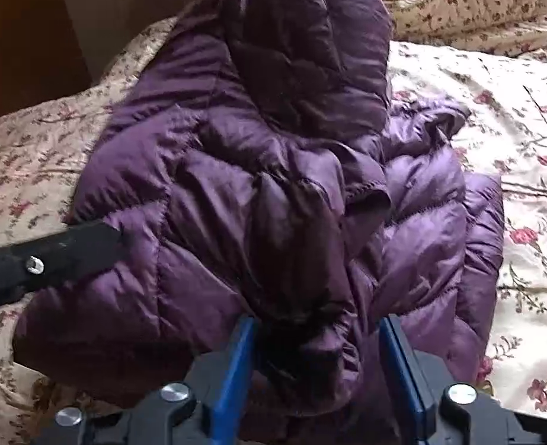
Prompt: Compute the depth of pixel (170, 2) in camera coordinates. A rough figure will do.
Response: 1324 mm.

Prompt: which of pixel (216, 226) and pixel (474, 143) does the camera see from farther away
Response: Pixel (474, 143).

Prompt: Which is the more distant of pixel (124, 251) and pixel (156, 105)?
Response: Pixel (156, 105).

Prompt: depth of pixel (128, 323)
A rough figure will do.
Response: 136 mm.

